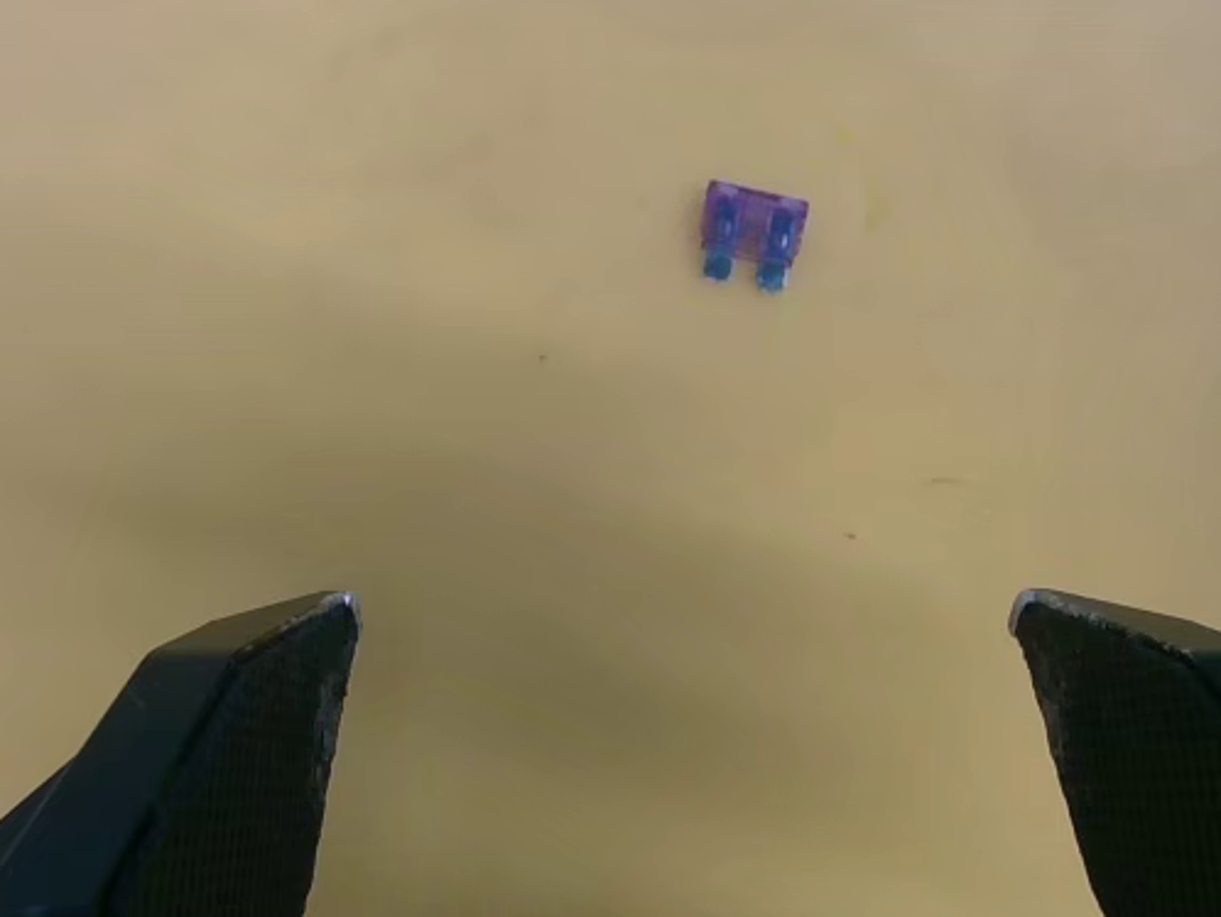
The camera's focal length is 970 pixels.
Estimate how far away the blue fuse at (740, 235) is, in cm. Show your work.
Actual span ≈ 1.7 cm
Endpoints: (701, 226), (799, 249)
Span in the image = √((799 - 701)² + (249 - 226)²) = 101 px
Depth = focal length × actual span / span in the image = 970 × 1.7 / 101 = 16.3 cm
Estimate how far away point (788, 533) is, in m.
0.144
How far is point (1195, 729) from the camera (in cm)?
7.2
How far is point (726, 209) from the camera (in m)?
0.166
